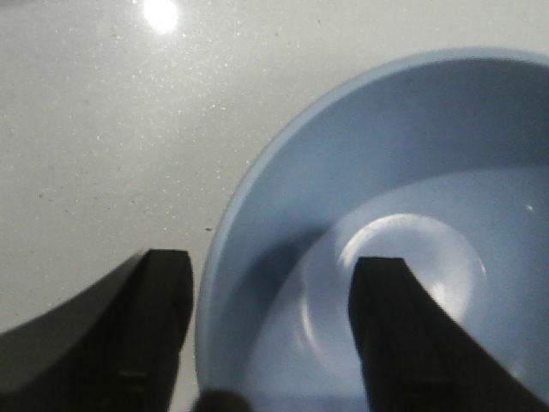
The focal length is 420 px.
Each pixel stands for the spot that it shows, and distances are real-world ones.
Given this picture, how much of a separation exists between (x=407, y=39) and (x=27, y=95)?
0.482 ft

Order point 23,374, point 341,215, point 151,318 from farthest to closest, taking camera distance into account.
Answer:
point 341,215 > point 151,318 > point 23,374

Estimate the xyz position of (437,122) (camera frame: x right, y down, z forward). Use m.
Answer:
(0.049, -0.019, 0.128)

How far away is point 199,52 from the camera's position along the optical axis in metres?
0.163

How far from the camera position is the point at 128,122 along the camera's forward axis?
0.527 ft

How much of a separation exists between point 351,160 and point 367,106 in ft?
0.080

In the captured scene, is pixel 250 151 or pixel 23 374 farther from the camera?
pixel 250 151

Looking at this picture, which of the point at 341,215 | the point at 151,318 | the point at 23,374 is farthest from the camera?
the point at 341,215

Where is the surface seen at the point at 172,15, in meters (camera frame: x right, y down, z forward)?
(-0.040, -0.066, 0.163)

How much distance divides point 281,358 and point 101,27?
13.8cm

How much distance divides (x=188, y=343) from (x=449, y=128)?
117mm

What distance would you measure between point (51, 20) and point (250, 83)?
0.080 metres

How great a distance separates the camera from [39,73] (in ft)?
0.529

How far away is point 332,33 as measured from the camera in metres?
0.163

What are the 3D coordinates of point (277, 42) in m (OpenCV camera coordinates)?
(0.001, -0.056, 0.163)

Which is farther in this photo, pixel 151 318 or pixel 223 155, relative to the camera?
pixel 223 155

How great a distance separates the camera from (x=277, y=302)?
14.2cm

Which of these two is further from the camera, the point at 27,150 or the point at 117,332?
the point at 27,150

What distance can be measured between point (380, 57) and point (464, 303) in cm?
9.8

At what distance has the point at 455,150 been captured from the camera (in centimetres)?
14.0

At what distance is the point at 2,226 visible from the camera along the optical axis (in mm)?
157

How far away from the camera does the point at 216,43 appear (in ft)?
0.534

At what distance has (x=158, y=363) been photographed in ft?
0.257
